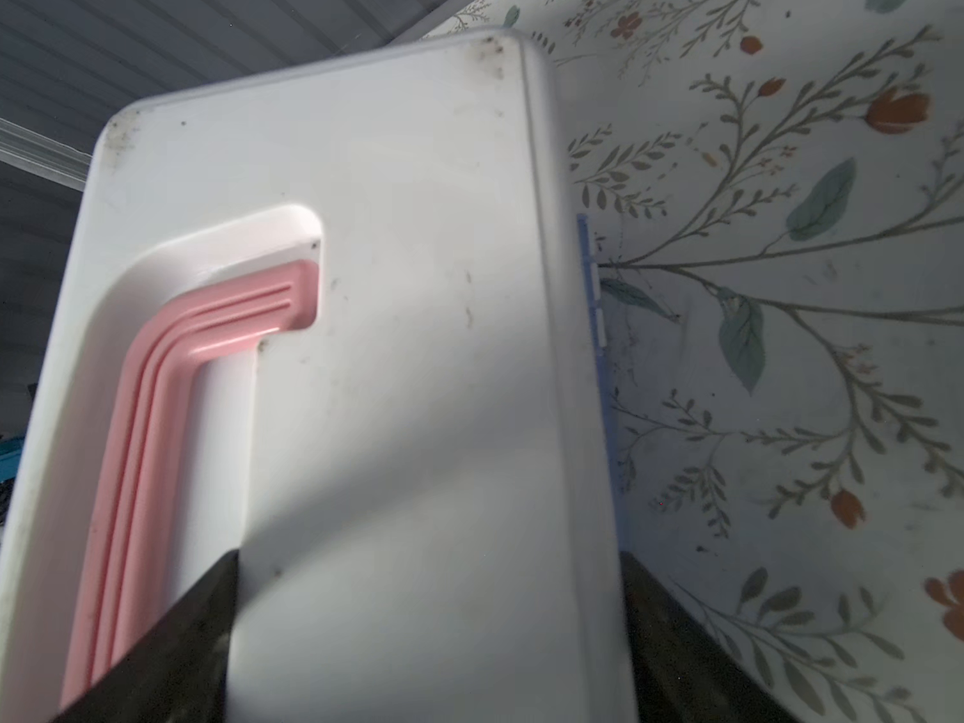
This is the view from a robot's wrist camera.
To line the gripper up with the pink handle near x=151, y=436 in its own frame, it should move 63 millimeters to the left and 22 millimeters up.
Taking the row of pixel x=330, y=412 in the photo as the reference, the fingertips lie below it.
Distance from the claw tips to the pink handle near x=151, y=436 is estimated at 70 millimeters.
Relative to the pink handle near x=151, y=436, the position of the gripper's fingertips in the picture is lower.
